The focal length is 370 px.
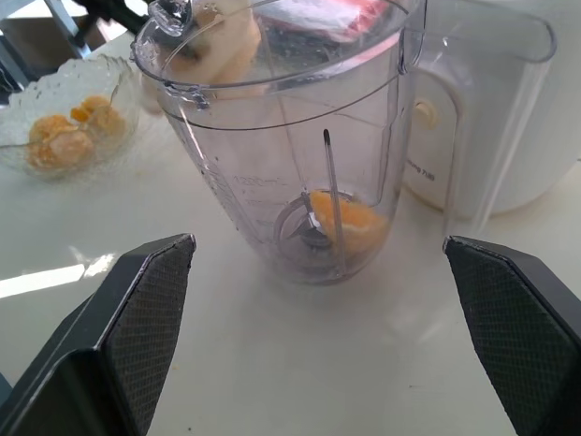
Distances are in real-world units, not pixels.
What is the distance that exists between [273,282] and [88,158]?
29.5 cm

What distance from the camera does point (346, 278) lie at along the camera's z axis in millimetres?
269

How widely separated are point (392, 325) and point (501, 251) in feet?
0.568

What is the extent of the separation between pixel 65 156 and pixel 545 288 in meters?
0.471

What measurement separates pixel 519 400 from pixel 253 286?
224 millimetres

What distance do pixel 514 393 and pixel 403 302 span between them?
182 millimetres

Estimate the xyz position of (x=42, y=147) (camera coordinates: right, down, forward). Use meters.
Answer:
(-0.274, -0.078, 0.404)

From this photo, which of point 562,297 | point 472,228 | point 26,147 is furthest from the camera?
point 26,147

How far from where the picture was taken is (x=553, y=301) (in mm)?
64

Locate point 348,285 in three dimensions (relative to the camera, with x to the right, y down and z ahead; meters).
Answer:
(0.042, 0.049, 0.265)

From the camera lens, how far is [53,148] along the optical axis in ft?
1.344

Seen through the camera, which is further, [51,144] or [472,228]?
[51,144]

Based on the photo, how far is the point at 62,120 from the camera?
44.3 centimetres

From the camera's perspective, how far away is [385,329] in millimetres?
240

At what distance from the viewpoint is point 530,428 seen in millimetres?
67

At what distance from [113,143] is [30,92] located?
14.1 cm

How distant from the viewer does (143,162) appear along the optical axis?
1.351 ft

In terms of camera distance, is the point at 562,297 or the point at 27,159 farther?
the point at 27,159

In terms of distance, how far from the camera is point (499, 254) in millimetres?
79

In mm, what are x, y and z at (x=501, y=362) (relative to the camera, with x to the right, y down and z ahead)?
(43, 30, 75)

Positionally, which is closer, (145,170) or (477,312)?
(477,312)

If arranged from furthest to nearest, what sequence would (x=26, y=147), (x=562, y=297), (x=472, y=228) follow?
(x=26, y=147) > (x=472, y=228) > (x=562, y=297)

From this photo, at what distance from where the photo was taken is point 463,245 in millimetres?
93
